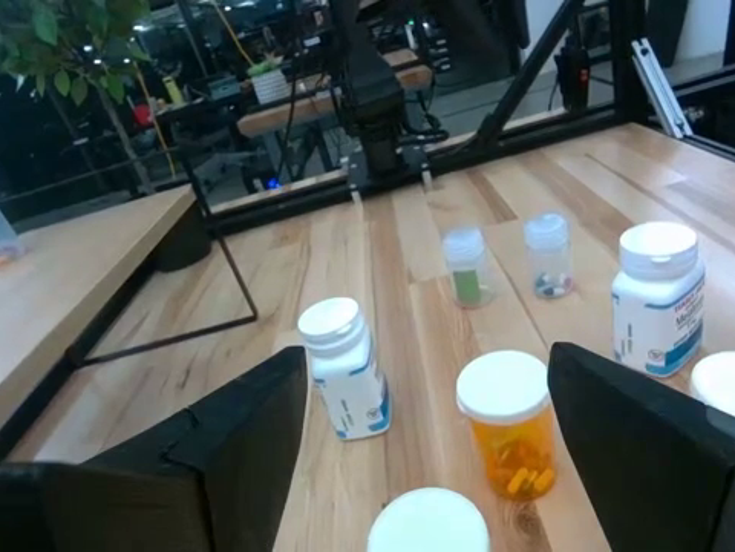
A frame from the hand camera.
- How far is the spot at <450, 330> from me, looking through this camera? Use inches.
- The camera is 15.5 in from the spot at <450, 330>.
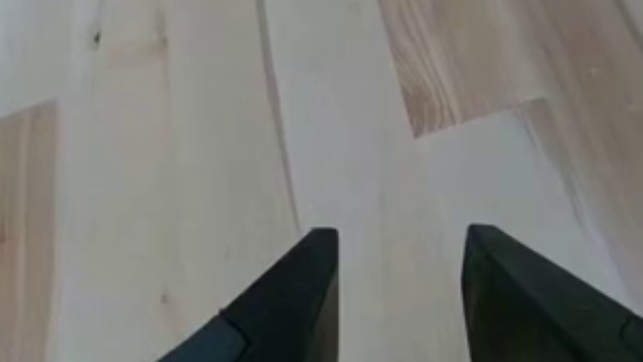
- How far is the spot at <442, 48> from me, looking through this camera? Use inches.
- The camera is 9.5 in from the spot at <442, 48>.
